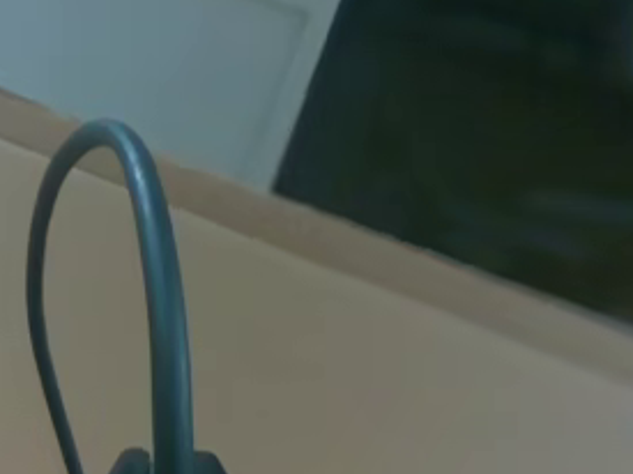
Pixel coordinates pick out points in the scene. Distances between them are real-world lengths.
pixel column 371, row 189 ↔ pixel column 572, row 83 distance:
0.40 m
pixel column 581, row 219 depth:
1.39 m
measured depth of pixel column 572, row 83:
1.39 m
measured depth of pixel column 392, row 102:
1.31 m
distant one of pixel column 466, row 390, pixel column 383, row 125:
Pixel column 383, row 125
